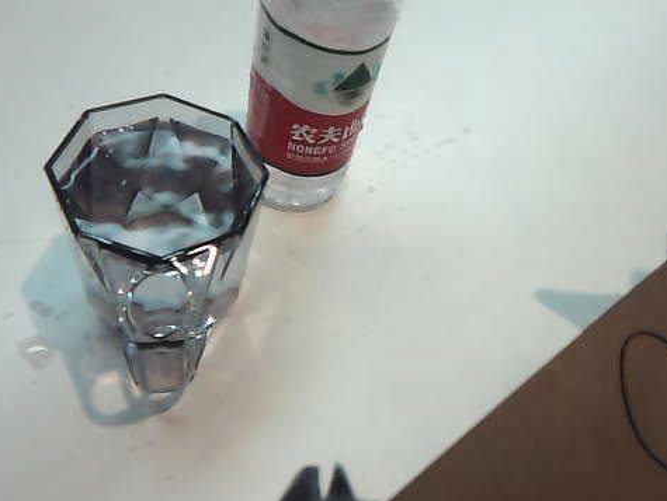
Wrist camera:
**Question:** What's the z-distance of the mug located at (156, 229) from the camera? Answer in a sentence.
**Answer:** From where the picture was taken, the mug located at (156, 229) is about 10.0 in away.

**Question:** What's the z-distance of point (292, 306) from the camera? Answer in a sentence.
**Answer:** From where the picture was taken, point (292, 306) is about 14.0 in away.

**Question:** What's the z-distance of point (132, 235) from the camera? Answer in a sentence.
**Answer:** From where the picture was taken, point (132, 235) is about 9.9 in away.

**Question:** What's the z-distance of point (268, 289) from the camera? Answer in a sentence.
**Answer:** From where the picture was taken, point (268, 289) is about 14.1 in away.

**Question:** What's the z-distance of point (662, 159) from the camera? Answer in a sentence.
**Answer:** From where the picture was taken, point (662, 159) is about 19.0 in away.

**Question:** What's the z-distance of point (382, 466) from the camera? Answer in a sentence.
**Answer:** From where the picture was taken, point (382, 466) is about 12.5 in away.

